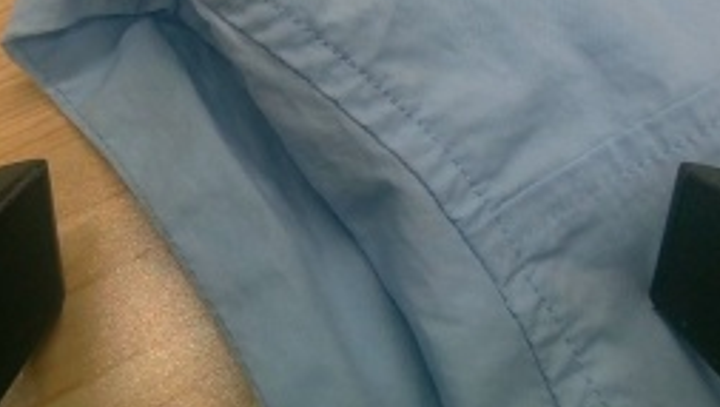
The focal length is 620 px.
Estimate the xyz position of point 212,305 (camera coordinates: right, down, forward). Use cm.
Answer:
(-2.1, 1.5, 8.9)

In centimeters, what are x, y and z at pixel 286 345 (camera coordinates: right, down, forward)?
(-1.0, 1.9, 8.4)

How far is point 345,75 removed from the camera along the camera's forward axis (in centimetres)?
9.1

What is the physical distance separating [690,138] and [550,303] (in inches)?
1.50

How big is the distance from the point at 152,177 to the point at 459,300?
0.158 feet

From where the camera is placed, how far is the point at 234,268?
3.40 inches

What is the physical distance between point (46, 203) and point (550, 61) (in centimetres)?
8.0

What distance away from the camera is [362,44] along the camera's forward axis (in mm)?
92

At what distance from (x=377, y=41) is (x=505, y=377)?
1.99 inches

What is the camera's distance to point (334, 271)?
0.090m

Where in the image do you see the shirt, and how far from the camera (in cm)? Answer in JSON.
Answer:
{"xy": [436, 75], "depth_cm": 9.6}

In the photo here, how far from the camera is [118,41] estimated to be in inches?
3.87

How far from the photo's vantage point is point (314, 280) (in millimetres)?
89

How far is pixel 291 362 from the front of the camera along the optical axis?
0.083 m

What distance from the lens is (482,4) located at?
0.332 ft
